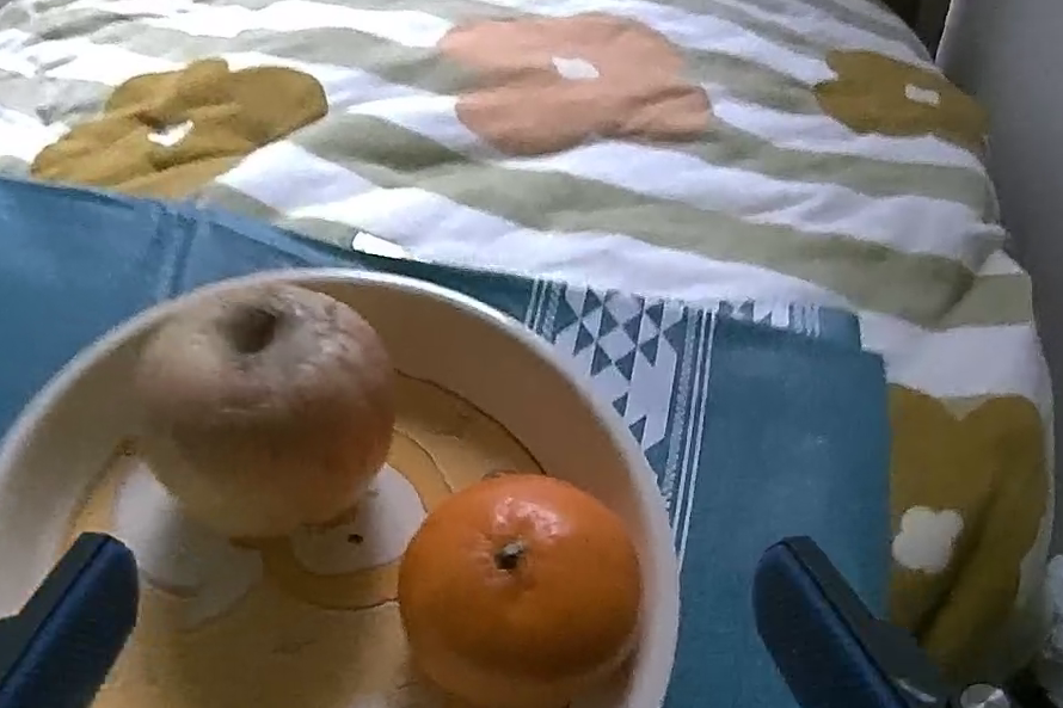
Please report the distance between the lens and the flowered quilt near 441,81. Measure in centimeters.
69.6cm, roughly.
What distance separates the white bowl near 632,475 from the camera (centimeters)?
Depth: 19.4cm.
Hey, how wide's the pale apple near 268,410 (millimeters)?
69mm wide.
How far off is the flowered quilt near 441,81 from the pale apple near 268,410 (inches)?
They're about 23.3in apart.
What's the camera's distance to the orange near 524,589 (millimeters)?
154mm or so.
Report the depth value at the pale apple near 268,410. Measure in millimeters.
Close to 171mm.
